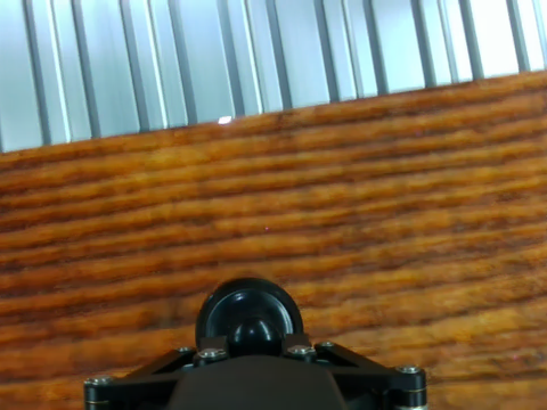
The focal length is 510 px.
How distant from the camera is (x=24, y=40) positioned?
425mm

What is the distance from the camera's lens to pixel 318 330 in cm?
41.9

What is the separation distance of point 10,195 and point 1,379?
148 millimetres

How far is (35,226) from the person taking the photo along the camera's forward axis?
41.4cm

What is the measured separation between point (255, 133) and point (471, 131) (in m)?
0.179

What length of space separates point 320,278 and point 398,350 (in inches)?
3.36

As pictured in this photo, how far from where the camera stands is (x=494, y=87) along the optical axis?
17.20 inches

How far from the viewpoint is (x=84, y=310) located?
1.351ft

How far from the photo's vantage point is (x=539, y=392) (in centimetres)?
42.4

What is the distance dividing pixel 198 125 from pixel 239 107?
0.037 metres

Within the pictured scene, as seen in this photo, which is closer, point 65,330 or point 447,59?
point 65,330

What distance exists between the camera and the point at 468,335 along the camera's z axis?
1.391 feet

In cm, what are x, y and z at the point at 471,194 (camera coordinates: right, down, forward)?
(16.3, -0.9, 43.1)

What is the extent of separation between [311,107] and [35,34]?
0.237 meters

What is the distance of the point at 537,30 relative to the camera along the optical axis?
0.442 metres

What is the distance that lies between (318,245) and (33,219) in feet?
0.765

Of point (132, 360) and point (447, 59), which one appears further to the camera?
point (447, 59)

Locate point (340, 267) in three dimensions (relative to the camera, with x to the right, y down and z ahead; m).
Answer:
(0.055, 0.051, 0.423)

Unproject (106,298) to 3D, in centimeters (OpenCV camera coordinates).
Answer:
(-13.5, 7.6, 41.3)

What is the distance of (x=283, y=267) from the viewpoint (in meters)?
0.421
